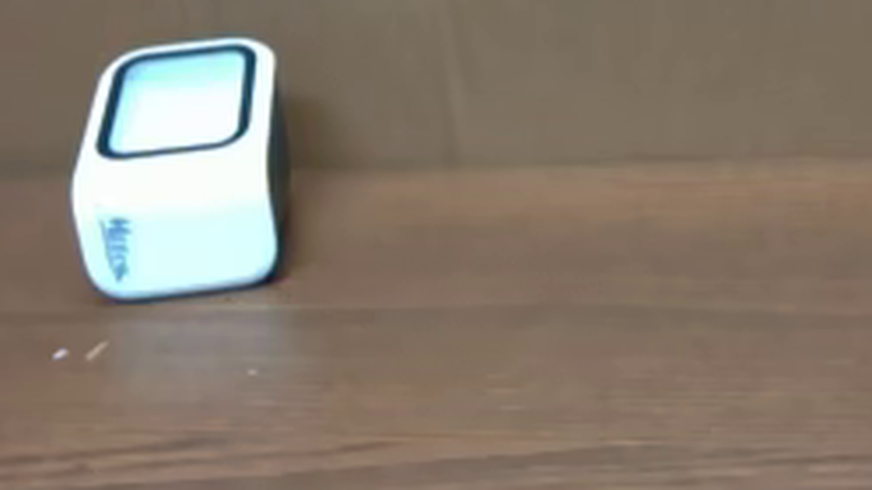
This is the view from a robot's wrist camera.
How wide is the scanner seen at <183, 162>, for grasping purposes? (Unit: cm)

9.4 centimetres

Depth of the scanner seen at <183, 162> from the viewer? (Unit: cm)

51.8 centimetres

